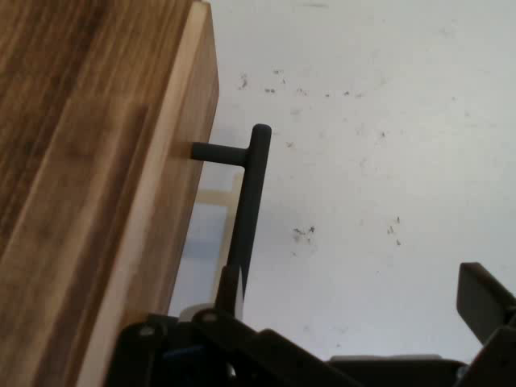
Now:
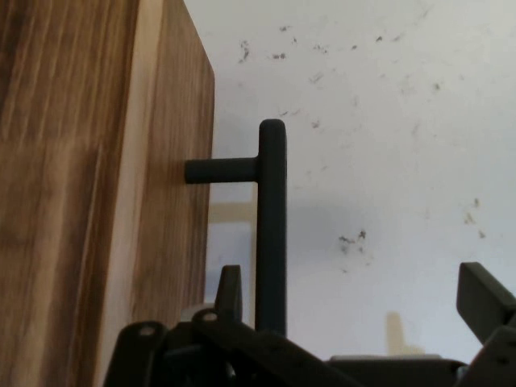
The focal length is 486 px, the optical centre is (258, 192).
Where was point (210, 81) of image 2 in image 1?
[215, 95]
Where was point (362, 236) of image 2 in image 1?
[311, 231]
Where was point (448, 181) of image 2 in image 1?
[381, 202]
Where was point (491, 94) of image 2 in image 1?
[421, 147]
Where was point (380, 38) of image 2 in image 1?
[347, 92]
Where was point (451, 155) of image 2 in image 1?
[386, 184]
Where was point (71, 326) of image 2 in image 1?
[113, 214]
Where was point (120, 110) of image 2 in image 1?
[166, 86]
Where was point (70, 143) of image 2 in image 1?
[128, 99]
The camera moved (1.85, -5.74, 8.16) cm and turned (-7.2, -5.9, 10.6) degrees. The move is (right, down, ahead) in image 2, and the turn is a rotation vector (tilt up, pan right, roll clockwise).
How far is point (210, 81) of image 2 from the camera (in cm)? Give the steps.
In image 1: (215, 95)
Lens distortion: small
Without the rotation = (215, 95) rotated by (7.2, 5.9, -10.6) degrees = (241, 36)
Disparity in y = 36 − 81 = -45 px
Pixels from centre = 36 − 192 = -156 px
Depth = (focal length × move down − pixels from centre × move ahead) / disparity = (486 × (-5.74) − (-156) × 8.16) / (-45) = (-2789.64 − (-1272.96)) / (-45) = -1516.68 / (-45) = 33.7 cm
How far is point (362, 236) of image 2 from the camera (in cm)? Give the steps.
In image 1: (311, 231)
Lens distortion: small
Without the rotation = (311, 231) rotated by (7.2, 5.9, -10.6) degrees = (363, 155)
Disparity in y = 155 − 236 = -81 px
Pixels from centre = 155 − 192 = -37 px
Depth = (focal length × move down − pixels from centre × move ahead) / disparity = (486 × (-5.74) − (-37) × 8.16) / (-81) = (-2789.64 − (-301.92)) / (-81) = -2487.72 / (-81) = 30.7 cm
